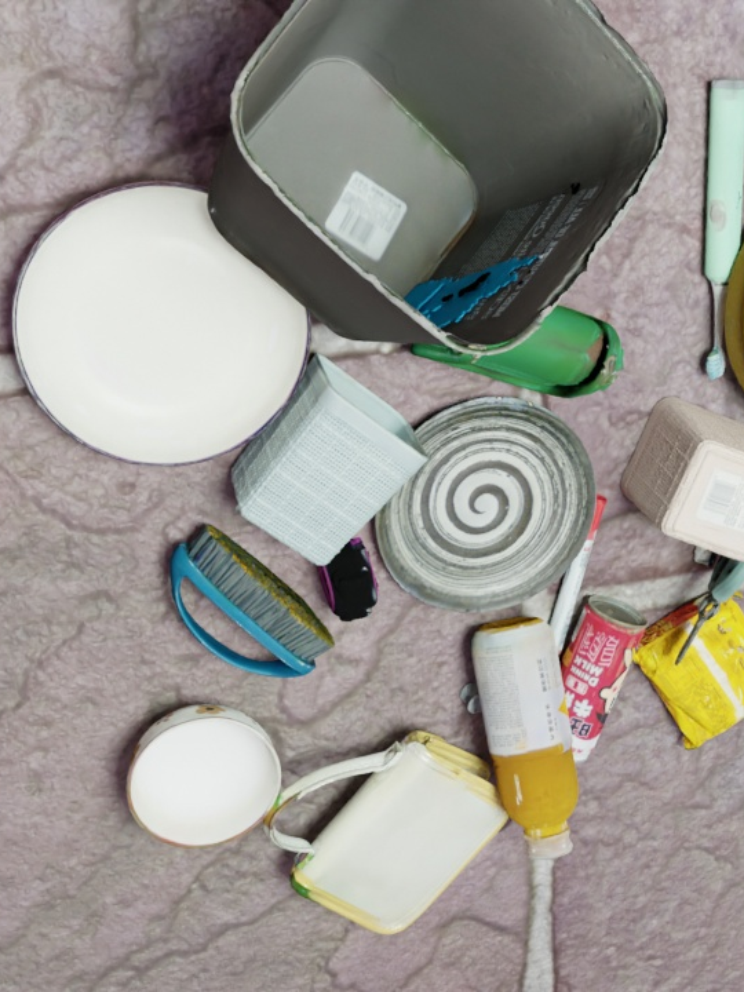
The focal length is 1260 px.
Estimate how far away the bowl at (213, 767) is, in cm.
96.6
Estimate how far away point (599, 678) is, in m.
1.022
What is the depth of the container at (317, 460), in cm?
89.2
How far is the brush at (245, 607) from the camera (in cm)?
93.3
